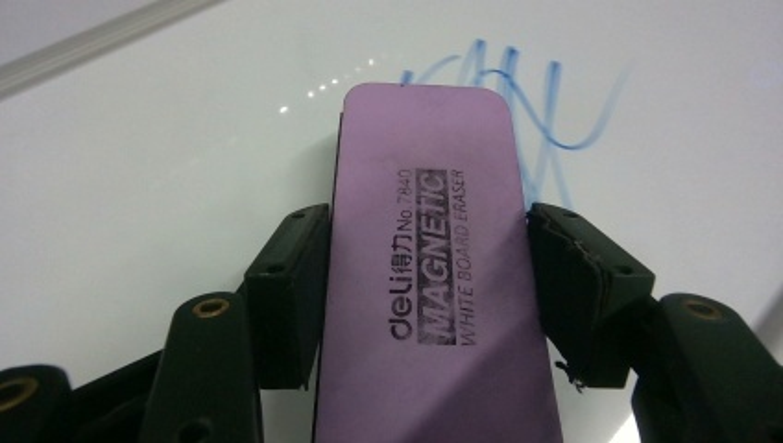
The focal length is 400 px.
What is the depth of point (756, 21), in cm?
18.9
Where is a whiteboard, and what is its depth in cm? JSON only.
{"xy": [167, 146], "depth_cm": 14.7}
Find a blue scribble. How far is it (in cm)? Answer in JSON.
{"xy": [473, 74], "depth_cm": 16.7}
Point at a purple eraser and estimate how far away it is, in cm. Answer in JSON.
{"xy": [436, 375], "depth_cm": 7.7}
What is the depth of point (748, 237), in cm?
13.7
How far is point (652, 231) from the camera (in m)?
0.136
